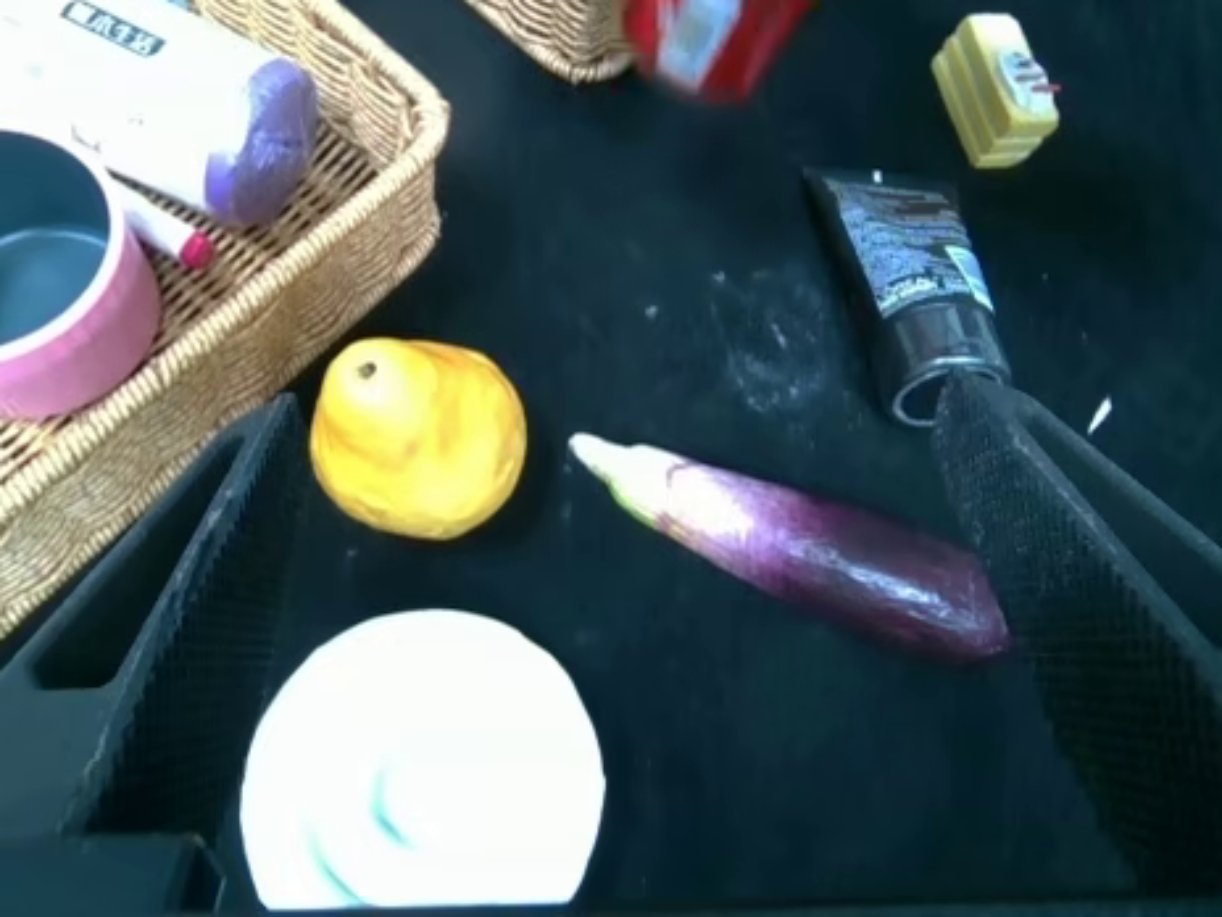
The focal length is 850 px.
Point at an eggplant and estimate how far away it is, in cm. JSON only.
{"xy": [875, 575], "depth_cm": 29.3}
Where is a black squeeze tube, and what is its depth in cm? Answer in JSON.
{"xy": [888, 217], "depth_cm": 36.8}
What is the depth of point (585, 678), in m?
0.301
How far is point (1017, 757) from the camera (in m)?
0.312
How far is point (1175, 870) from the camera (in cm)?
7.7
